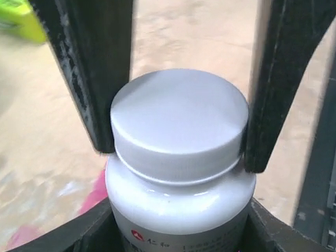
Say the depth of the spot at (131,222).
Estimated at 9 cm.
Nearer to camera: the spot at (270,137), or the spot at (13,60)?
It looks like the spot at (270,137) is nearer.
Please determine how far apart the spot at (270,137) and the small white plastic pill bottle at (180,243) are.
Best guess: 4 cm.
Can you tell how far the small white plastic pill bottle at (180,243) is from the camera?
About 9 cm from the camera.
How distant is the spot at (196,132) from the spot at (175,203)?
They're about 2 cm apart.
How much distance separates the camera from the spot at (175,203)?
I'd say 8 cm.
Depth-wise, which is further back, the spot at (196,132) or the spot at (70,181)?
My answer is the spot at (70,181).
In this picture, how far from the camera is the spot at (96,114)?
Close to 9 cm.
